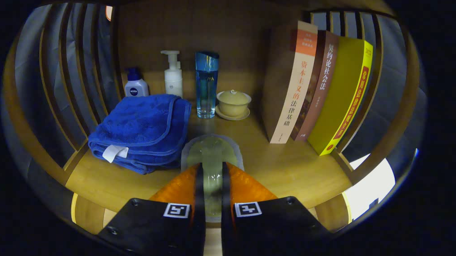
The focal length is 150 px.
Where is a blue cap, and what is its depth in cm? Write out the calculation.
Location: (205, 57)
Edge pixels: (195, 61), (218, 61)
Apparent size = 218 - 195 = 23 px
Real size ≈ 5.1 cm
Distance from the camera = focal length · real size / apparent size = 150 · 5.1 / 23 = 33.3 cm
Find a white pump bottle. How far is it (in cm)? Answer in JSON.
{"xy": [173, 77], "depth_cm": 35.8}
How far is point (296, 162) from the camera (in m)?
0.240
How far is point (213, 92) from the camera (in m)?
0.364
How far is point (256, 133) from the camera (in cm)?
33.1
